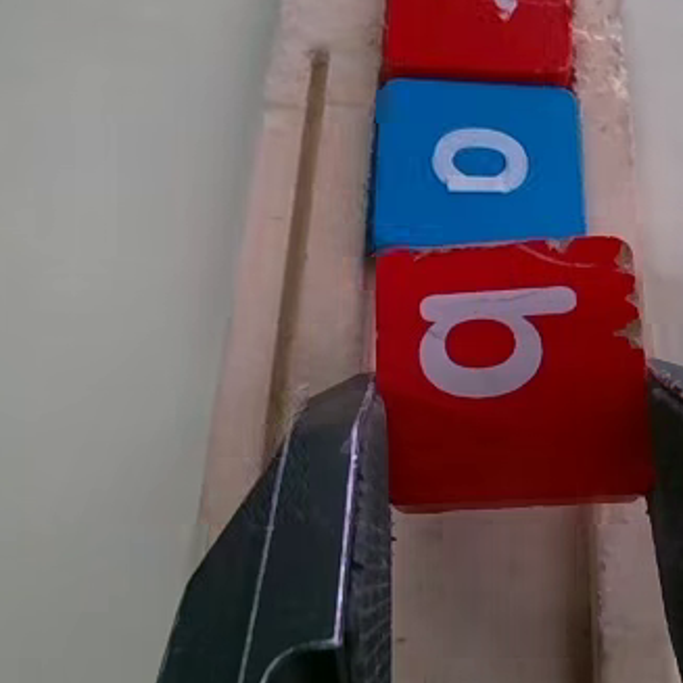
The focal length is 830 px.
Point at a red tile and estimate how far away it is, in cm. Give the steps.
Position in the image: (477, 7)
Endpoints: (386, 7), (570, 12)
Size in pixels = sqrt((570 - 386)**2 + (12 - 7)**2) = 184 px
Physical size ~ 2.9 cm
Distance = focal length * physical size / size in pixels = 830 * 2.9 / 184 = 13.1 cm
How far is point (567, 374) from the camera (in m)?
0.093
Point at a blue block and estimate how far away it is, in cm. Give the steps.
Position in the image: (477, 159)
Endpoints: (377, 165), (579, 165)
Size in pixels = 579 - 377 = 202 px
Physical size ~ 2.9 cm
Distance = focal length * physical size / size in pixels = 830 * 2.9 / 202 = 11.9 cm
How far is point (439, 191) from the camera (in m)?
0.116
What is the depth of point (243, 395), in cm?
11.3
